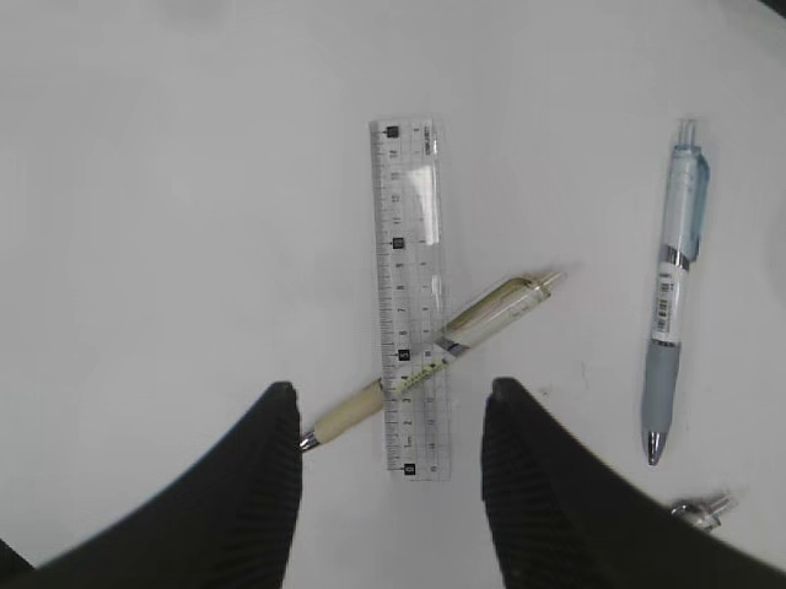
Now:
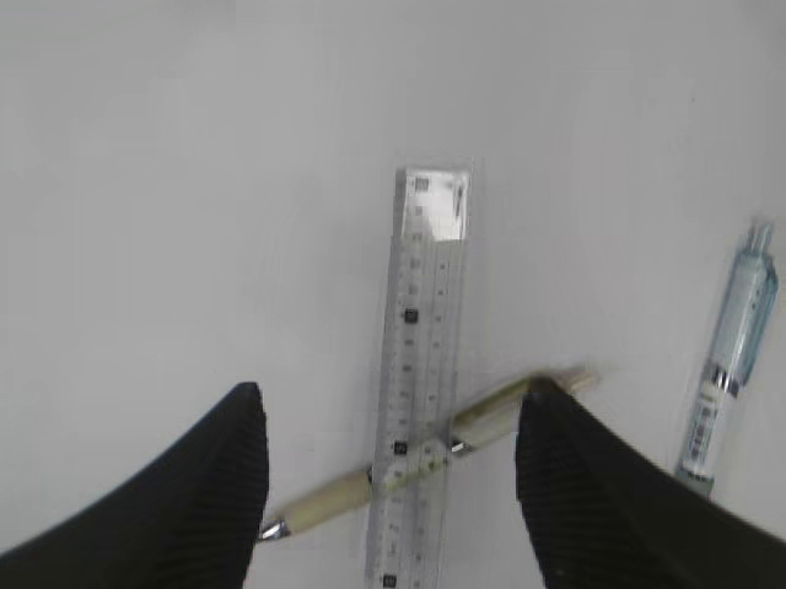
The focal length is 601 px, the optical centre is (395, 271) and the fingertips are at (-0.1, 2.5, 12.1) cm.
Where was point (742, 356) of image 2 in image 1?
[688, 233]
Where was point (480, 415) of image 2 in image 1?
[470, 319]
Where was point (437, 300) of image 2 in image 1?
[419, 225]
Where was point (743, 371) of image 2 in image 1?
[691, 246]
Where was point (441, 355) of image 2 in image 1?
[429, 272]
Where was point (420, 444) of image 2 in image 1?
[421, 349]
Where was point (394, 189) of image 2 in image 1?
[369, 138]
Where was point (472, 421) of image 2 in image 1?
[463, 325]
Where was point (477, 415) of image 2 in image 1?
[467, 319]
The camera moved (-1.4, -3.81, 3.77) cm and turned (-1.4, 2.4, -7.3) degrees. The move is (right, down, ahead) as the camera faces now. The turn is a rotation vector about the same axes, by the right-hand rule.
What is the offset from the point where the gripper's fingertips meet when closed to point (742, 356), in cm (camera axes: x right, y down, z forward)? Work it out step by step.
In image 1: (688, 233)
Lens distortion: small
Corrected for the turn = (688, 233) rotated by (1.4, -2.4, 7.3) degrees = (661, 254)
Disparity in y = 254 - 356 = -102 px
Pixels from centre = 254 - 271 = -17 px
Depth = (focal length * move down - pixels from centre * move ahead) / disparity = (601 * (-3.81) - (-17) * 3.77) / (-102) = (-2289.81 - (-64.09)) / (-102) = -2225.72 / (-102) = 21.8 cm
Right of the camera = (x - centre x) * depth / focal length = (742 - 395) * 21.8 / 601 = 12.6 cm
Down from the camera = (y - centre y) * depth / focal length = (356 - 271) * 21.8 / 601 = 3.1 cm
Offset = (right, down, depth) - fingertips = (12.6, 3.1, 21.8) - (-0.1, 2.5, 12.1) = (12.7, 0.6, 9.7) cm
Between the fingers? no
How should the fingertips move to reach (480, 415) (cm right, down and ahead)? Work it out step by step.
In image 1: (470, 319)
Lens distortion: small
Corrected for the turn = (470, 319) rotated by (1.4, -2.4, 7.3) degrees = (439, 312)
Disparity in y = 312 - 415 = -103 px
Pixels from centre = 312 - 271 = 41 px
Depth = (focal length * move down - pixels from centre * move ahead) / disparity = (601 * (-3.81) - 41 * 3.77) / (-103) = (-2289.81 - 154.57) / (-103) = -2444.38 / (-103) = 23.7 cm
Right of the camera = (x - centre x) * depth / focal length = (480 - 395) * 23.7 / 601 = 3.4 cm
Down from the camera = (y - centre y) * depth / focal length = (415 - 271) * 23.7 / 601 = 5.7 cm
Offset = (right, down, depth) - fingertips = (3.4, 5.7, 23.7) - (-0.1, 2.5, 12.1) = (3.5, 3.2, 11.6) cm
Between the fingers? no
